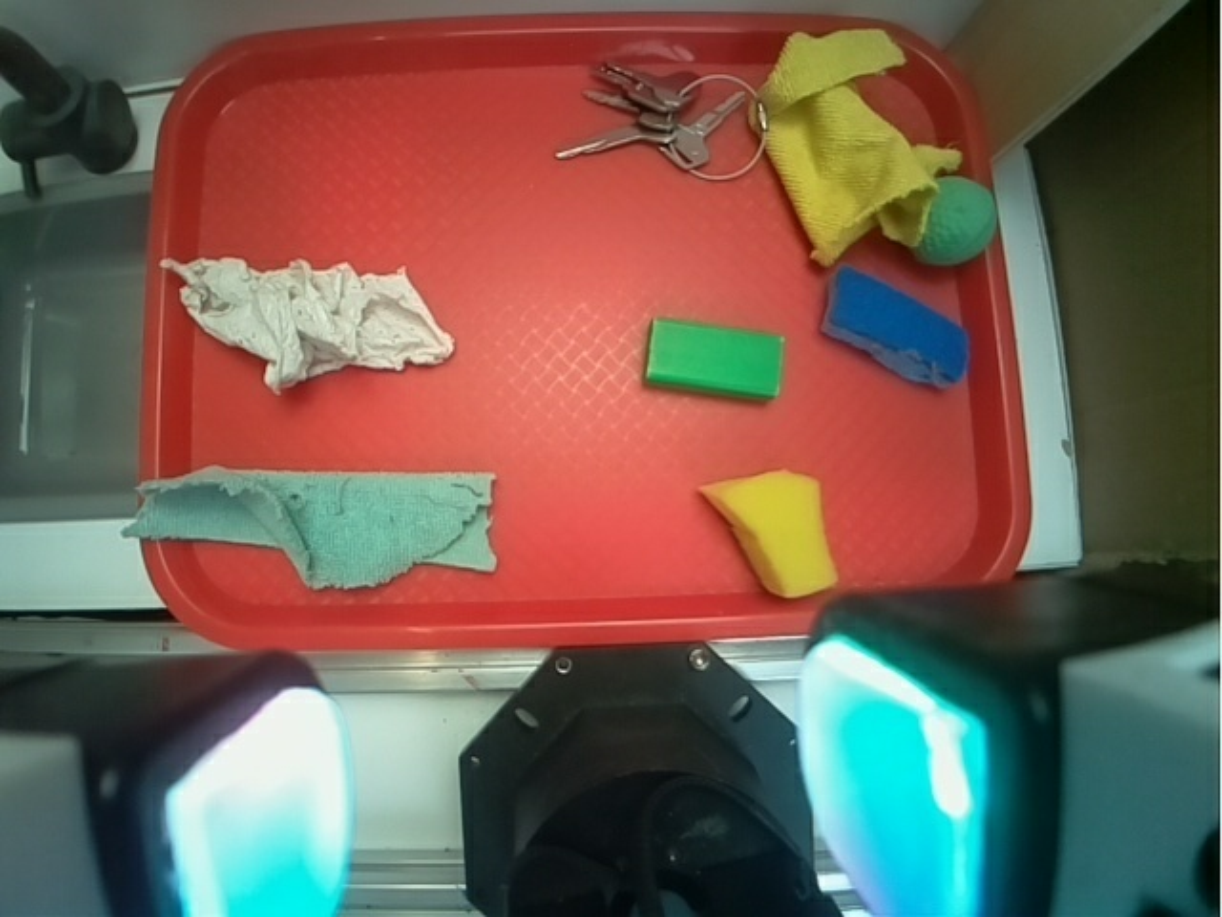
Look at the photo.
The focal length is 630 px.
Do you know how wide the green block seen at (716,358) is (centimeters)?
3 cm
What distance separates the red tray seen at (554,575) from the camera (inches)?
11 in
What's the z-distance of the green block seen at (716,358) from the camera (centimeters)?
28 cm
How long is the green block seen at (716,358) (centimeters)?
6 cm
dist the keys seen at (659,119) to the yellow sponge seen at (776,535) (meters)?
0.21 m
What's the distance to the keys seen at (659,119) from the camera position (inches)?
12 in
